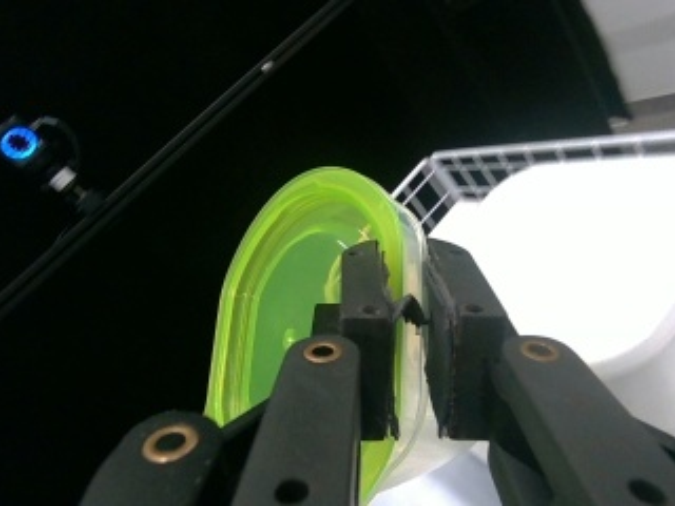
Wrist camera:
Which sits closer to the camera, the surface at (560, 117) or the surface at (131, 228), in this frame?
The surface at (131, 228) sits closer.
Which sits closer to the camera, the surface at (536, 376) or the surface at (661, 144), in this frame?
The surface at (536, 376) sits closer.
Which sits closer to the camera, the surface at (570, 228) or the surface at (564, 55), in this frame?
The surface at (570, 228) sits closer.
